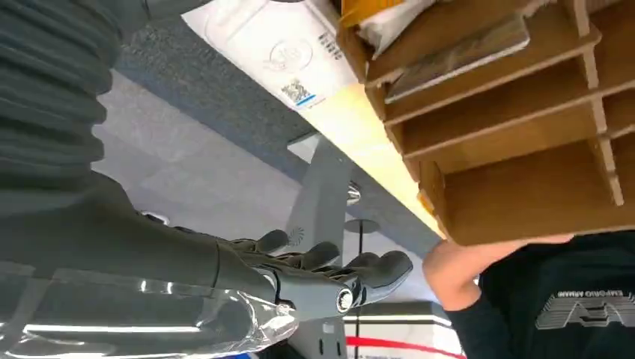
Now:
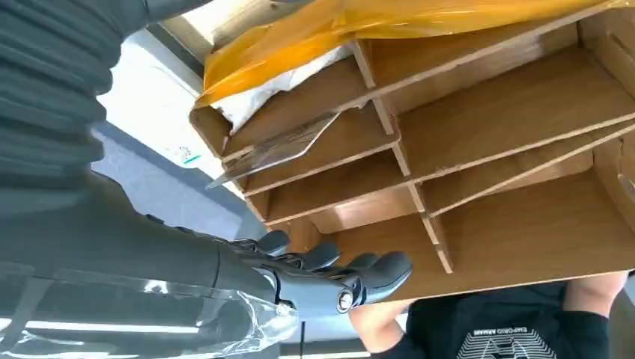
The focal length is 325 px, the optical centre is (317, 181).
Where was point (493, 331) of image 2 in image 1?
[581, 294]
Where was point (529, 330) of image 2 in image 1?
[625, 293]
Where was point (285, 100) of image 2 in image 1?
[440, 13]
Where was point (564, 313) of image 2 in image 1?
out of view
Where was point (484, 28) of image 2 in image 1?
out of view
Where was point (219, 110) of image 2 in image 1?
[362, 31]
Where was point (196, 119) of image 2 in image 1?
[342, 40]
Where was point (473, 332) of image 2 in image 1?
[557, 294]
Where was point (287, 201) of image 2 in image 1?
[427, 132]
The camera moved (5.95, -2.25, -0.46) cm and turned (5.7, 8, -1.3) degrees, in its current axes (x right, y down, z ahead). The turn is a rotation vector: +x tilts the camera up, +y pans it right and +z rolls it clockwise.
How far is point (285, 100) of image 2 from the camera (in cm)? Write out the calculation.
Match in image 1: (440, 13)
Lens distortion: small
Corrected for the turn = (440, 13) rotated by (-5.7, -8, 1.3) degrees = (389, 60)
Parallax in x = 389 - 285 = 104 px
Pixels from centre = 389 - 317 = 72 px
Depth = (focal length * move right - pixels from centre * move ahead) / parallax = (325 * 5.95 - 72 * (-0.46)) / 104 = (1933.75 - (-33.12)) / 104 = 1966.87 / 104 = 18.9 cm
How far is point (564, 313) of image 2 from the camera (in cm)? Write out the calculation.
Match in image 1: out of view, so can't triangulate
Depth by eye: about 78.4 cm
